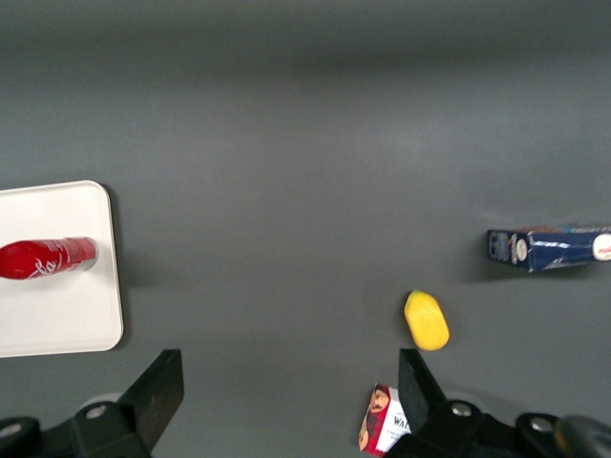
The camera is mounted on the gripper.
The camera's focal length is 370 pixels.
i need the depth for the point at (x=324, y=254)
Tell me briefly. Looks like 54.7cm.
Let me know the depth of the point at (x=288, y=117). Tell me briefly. The camera is 54.7cm from the point at (x=288, y=117).
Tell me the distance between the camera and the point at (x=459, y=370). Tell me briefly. I'd estimate 53.3cm.
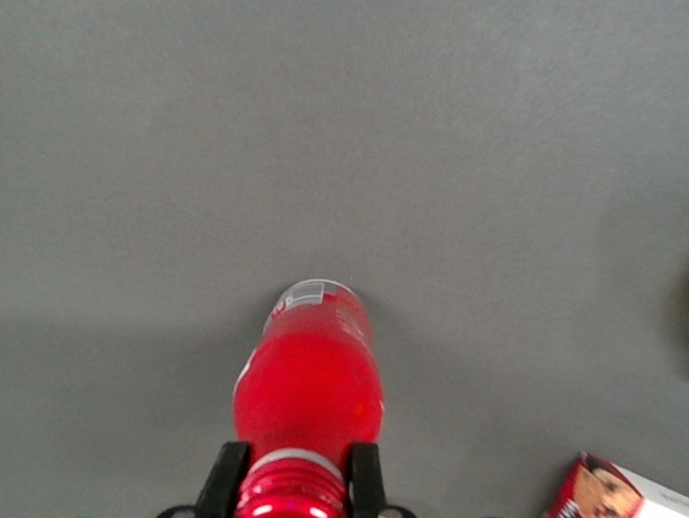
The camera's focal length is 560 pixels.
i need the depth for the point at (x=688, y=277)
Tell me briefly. Looks like 32.4cm.
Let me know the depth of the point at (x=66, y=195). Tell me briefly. The camera is 30.0cm from the point at (x=66, y=195).
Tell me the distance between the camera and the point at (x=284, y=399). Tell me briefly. I'd estimate 17.2cm.
